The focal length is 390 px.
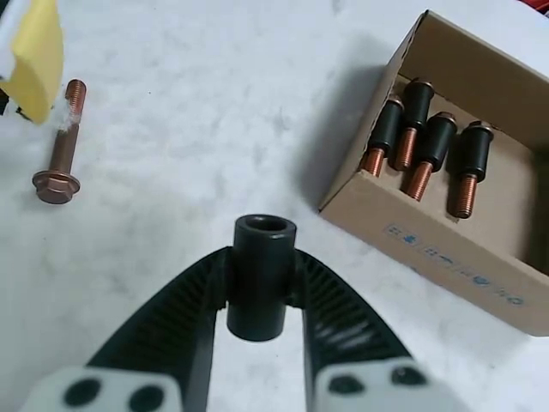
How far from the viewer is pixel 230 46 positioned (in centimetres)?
27.6

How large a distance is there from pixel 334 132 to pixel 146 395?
216 mm

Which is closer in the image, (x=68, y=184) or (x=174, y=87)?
(x=68, y=184)

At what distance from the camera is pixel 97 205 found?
21.0cm

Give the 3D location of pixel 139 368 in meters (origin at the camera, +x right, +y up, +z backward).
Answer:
(-0.026, -0.034, -0.079)

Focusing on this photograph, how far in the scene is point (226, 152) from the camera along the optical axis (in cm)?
24.0

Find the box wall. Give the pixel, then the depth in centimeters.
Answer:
[428, 240], 19.3 centimeters

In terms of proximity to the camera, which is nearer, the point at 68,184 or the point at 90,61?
the point at 68,184

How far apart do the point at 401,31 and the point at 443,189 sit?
150 millimetres

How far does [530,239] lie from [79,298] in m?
0.266

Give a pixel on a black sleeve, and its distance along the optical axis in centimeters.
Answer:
(260, 275), 12.2 centimeters

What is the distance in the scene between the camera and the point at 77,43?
0.253 m

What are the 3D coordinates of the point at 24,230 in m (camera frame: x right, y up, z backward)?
(-0.124, -0.015, -0.197)

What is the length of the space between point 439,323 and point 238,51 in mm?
217

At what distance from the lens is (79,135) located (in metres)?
0.225

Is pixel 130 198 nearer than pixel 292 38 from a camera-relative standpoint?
Yes

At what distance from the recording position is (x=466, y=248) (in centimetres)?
18.4

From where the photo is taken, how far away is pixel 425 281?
0.733 feet

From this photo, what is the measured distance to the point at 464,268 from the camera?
196 millimetres
